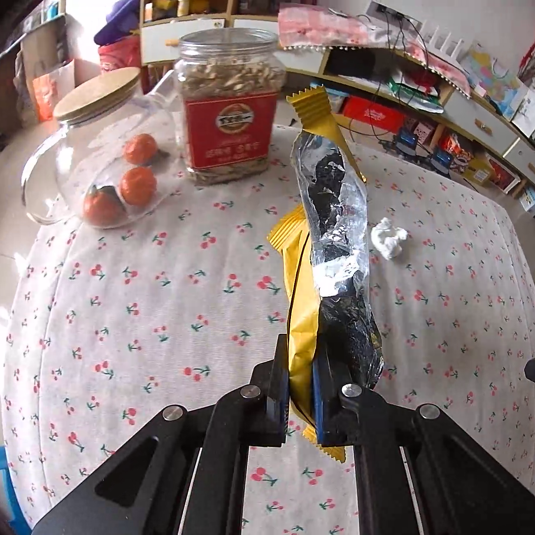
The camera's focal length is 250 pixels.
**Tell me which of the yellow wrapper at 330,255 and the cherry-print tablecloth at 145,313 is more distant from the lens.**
The cherry-print tablecloth.

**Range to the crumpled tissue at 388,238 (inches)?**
9.2 inches.

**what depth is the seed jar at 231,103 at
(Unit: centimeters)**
15.9 centimeters.

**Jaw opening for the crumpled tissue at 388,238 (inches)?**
1.4 inches.

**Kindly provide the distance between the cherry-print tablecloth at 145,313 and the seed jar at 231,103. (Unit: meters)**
0.176 meters.

